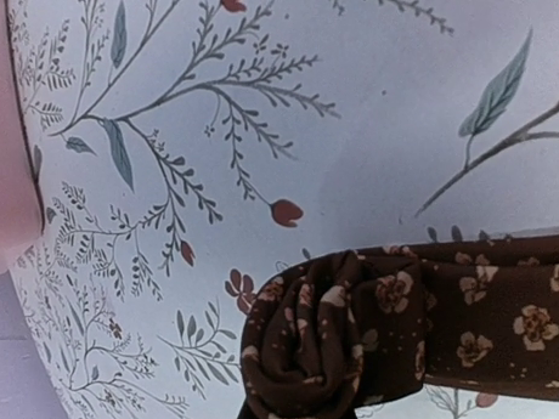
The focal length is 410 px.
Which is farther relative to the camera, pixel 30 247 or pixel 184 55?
pixel 30 247

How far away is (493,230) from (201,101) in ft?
0.343

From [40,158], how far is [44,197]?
0.029 m

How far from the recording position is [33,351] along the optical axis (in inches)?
17.99

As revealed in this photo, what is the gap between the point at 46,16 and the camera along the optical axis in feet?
0.727

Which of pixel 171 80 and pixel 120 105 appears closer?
pixel 171 80

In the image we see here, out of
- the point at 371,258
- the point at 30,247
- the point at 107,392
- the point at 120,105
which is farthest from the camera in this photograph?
the point at 30,247

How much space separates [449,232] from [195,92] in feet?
0.323

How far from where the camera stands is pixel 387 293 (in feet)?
0.294

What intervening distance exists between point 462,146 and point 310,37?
0.052 metres

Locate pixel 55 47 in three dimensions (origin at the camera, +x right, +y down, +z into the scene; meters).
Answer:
(-0.140, -0.097, 0.217)

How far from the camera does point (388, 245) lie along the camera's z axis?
109mm

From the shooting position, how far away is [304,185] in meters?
0.122

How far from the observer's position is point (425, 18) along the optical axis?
8.8 cm

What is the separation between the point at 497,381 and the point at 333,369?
5.0 centimetres

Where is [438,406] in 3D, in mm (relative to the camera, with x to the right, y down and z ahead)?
(47, 60, 109)

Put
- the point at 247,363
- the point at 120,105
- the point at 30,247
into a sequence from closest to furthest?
the point at 247,363, the point at 120,105, the point at 30,247

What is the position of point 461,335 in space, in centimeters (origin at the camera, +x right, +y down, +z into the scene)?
(4.4, 3.2, 9.3)

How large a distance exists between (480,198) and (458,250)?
14mm

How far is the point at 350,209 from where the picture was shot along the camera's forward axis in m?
0.114

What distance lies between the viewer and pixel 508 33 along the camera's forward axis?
7.7cm

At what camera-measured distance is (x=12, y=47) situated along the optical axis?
0.276 metres

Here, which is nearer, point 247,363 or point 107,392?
point 247,363
